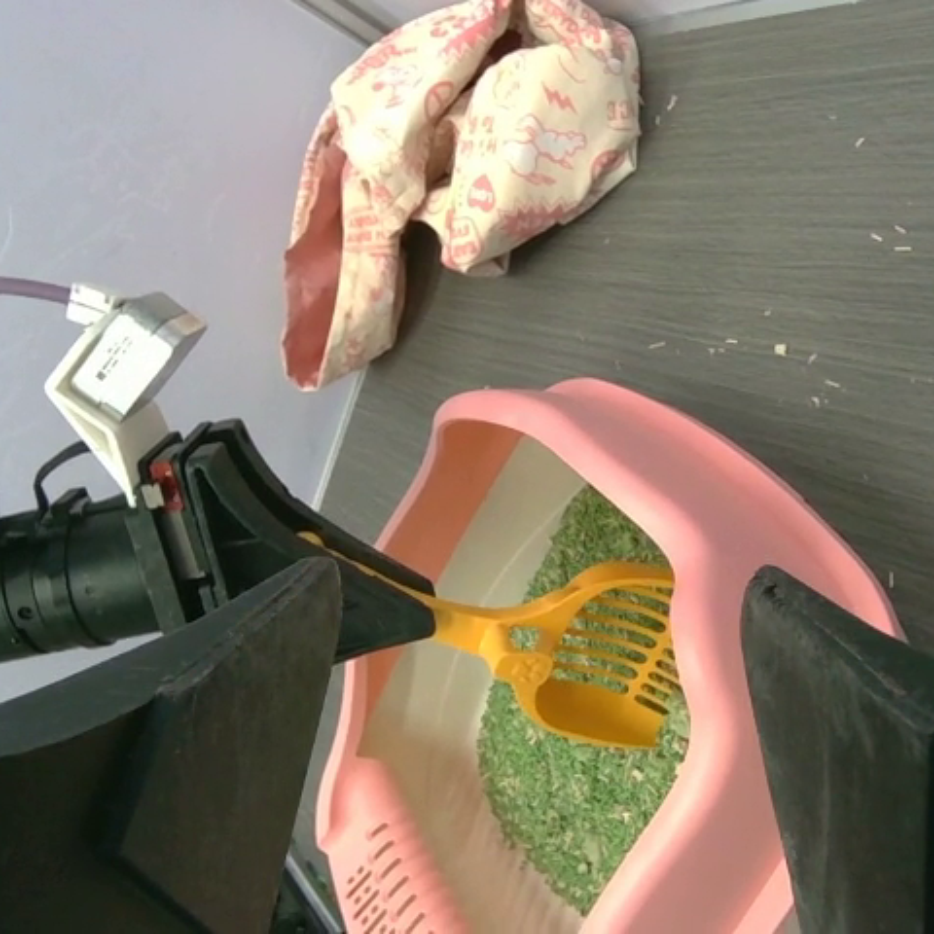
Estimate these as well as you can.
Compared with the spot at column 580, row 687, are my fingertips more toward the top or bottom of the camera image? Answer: top
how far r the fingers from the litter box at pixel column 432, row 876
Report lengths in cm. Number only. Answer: 39.1
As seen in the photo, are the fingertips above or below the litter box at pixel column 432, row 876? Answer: above
